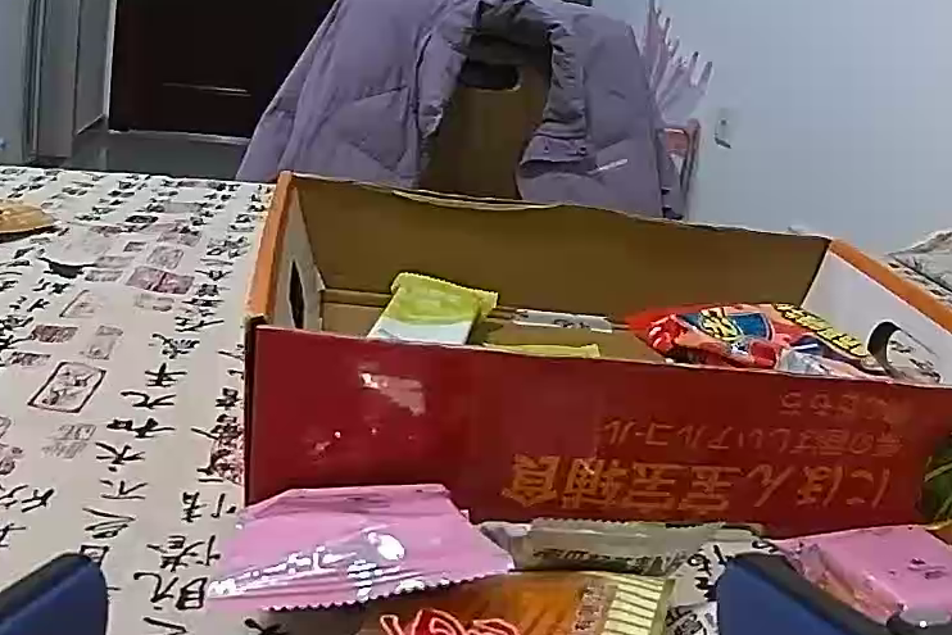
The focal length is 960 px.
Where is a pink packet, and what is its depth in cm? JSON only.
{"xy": [347, 545], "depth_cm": 23.9}
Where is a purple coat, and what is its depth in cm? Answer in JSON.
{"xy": [368, 87], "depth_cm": 127.9}
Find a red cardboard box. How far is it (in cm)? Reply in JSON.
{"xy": [631, 435], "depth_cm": 31.3}
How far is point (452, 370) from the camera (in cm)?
29.9
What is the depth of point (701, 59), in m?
2.176
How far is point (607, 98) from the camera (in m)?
1.316
